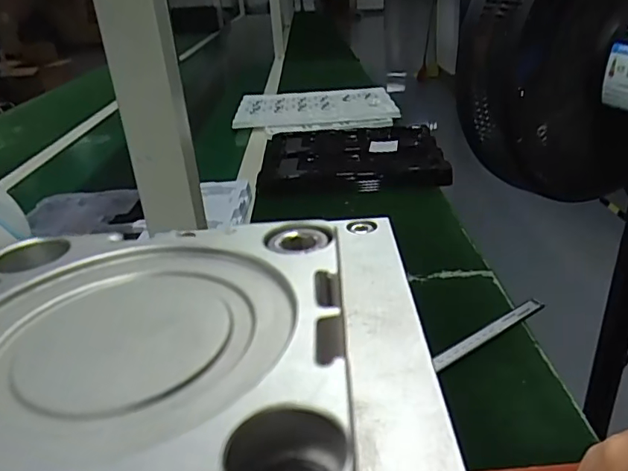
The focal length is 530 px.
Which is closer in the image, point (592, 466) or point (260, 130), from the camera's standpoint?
point (592, 466)

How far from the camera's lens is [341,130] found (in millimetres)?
1121

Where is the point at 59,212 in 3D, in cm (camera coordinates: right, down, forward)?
(-37.7, -3.5, 82.3)

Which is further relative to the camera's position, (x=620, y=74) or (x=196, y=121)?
(x=196, y=121)

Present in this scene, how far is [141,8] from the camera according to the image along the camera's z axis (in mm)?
377

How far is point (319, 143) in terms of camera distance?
1.016 m

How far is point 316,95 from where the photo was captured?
1385mm

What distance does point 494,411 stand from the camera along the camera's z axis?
0.421 metres

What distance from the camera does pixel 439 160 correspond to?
35.12 inches

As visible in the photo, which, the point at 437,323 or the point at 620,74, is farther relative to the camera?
the point at 437,323

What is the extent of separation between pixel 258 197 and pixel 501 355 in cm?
48.1

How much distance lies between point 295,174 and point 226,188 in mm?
116

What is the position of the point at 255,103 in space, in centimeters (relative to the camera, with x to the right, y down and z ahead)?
(-14.5, -32.8, 134.1)

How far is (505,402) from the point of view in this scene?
16.85 inches

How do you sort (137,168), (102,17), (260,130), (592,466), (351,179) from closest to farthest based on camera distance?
(592,466)
(102,17)
(137,168)
(351,179)
(260,130)

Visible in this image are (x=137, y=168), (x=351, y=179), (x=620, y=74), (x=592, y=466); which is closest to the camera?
(x=592, y=466)

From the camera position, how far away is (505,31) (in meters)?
0.553

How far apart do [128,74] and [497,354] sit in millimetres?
387

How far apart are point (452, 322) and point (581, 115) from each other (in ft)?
0.922

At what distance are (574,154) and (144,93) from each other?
0.458 m

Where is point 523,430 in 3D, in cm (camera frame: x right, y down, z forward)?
(16.3, 15.1, 40.3)

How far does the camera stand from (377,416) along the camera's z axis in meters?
0.102

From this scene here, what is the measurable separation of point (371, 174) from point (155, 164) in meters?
0.482
